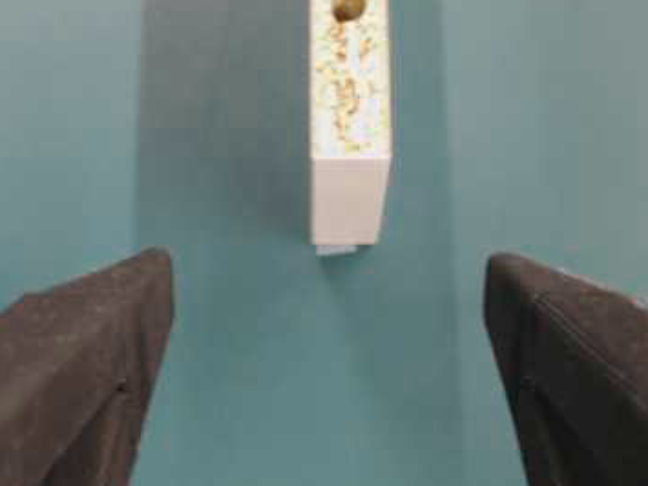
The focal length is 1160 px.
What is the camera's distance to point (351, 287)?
0.877 feet

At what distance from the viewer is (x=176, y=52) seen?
0.932 ft

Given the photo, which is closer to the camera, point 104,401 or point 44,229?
point 104,401

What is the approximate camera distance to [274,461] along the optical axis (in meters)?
0.255

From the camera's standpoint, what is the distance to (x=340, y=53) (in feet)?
0.750

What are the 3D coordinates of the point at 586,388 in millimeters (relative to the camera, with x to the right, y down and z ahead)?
(28, 15, 123)

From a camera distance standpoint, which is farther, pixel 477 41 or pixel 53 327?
pixel 477 41

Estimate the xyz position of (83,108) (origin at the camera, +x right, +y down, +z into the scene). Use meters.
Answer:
(-0.058, -0.032, 0.279)

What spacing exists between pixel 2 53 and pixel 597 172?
147 mm

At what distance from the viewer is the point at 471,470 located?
256 millimetres

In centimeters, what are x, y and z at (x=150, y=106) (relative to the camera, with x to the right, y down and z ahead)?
(-4.2, -3.3, 28.0)

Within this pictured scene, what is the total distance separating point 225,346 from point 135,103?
64 millimetres

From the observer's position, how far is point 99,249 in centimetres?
26.9

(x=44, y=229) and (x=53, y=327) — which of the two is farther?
(x=44, y=229)

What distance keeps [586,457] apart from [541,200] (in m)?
0.147

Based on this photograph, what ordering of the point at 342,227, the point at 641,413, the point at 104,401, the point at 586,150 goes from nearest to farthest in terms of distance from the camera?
the point at 641,413 < the point at 104,401 < the point at 342,227 < the point at 586,150

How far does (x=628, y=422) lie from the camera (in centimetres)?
10.9

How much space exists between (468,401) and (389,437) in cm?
1.9

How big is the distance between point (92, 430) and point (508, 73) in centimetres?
17.8

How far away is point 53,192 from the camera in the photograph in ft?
0.894

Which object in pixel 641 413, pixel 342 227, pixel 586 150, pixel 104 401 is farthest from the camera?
pixel 586 150

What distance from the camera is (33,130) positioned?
0.909 feet

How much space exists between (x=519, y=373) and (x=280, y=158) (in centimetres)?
13.7
